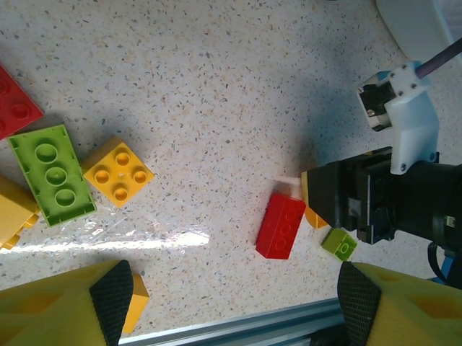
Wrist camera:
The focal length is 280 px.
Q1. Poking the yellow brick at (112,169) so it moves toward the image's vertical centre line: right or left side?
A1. left

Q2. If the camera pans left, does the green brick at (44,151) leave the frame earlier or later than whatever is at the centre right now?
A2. later

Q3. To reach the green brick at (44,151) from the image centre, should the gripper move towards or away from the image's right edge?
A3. away from

